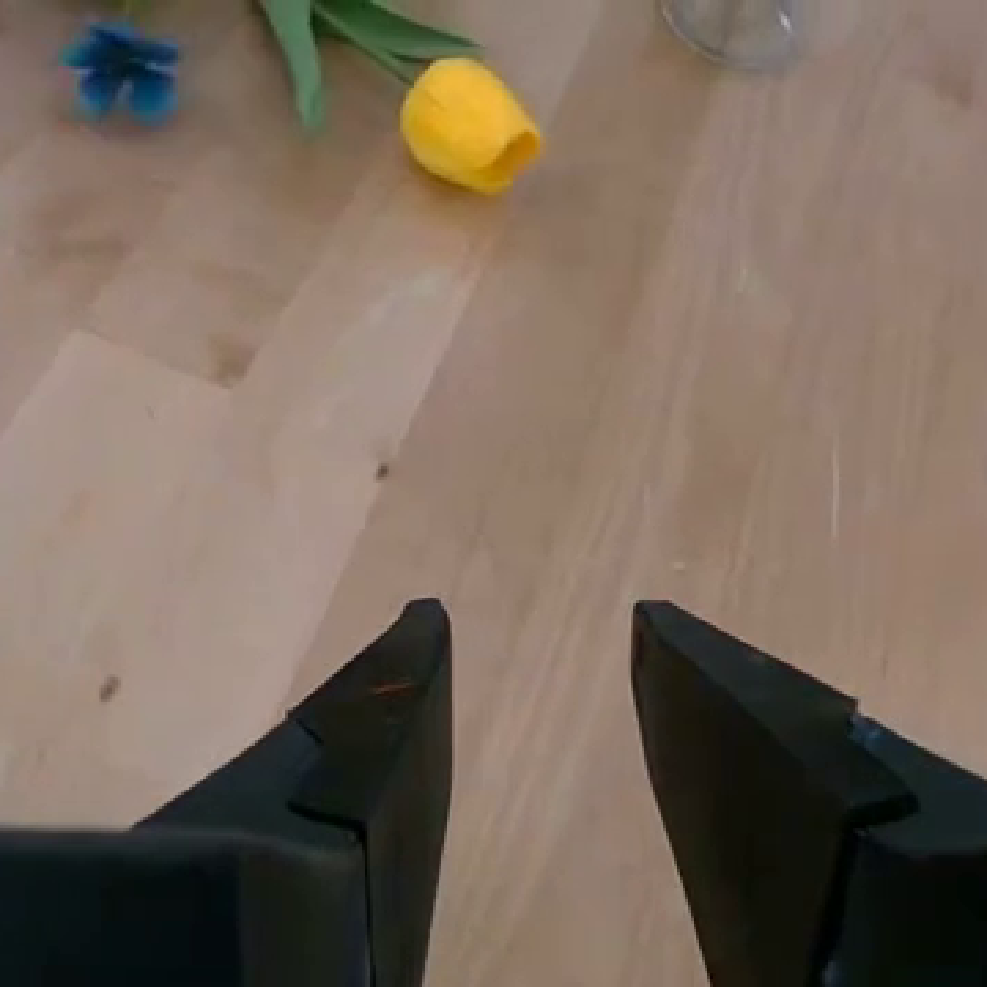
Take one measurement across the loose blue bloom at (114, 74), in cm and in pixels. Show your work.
Physical size ≈ 3.0 cm
Endpoints: (75, 74), (176, 74)
Size in pixels = 176 - 75 = 101 px
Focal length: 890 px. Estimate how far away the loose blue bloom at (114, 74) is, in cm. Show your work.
Depth = focal length * physical size / size in pixels = 890 * 3.0 / 101 = 26.4 cm
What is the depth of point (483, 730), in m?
0.21
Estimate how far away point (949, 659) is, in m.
0.24
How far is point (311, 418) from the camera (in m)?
0.24
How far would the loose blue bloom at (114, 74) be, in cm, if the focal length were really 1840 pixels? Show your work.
Depth = focal length * physical size / size in pixels = 1840 * 3.0 / 101 = 54.7 cm
